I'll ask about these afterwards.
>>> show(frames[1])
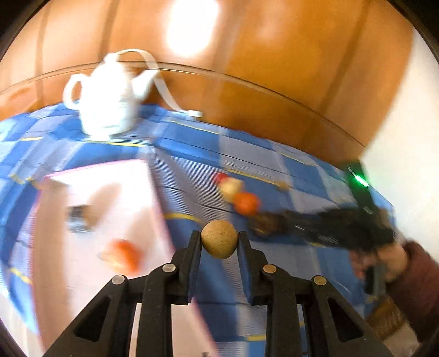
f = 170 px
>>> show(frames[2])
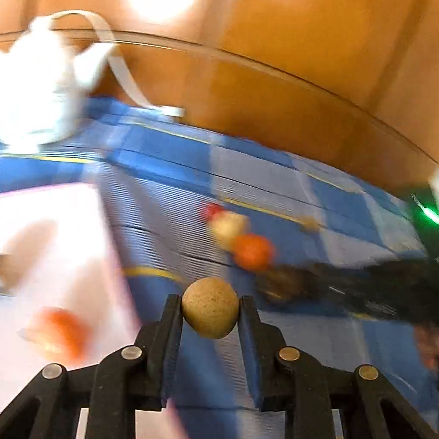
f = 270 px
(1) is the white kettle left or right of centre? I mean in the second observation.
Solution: Left
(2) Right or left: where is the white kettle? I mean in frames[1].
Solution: Left
